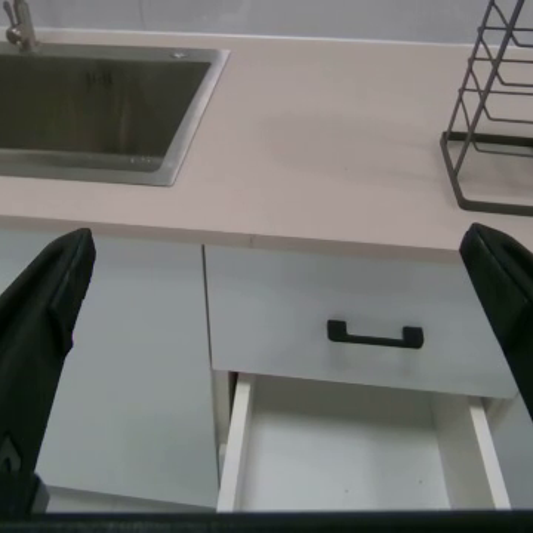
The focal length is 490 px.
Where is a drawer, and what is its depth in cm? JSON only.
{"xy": [339, 446], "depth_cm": 72.1}
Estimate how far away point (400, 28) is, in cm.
87.2
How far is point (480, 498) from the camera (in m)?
0.581
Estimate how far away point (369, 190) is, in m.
0.499
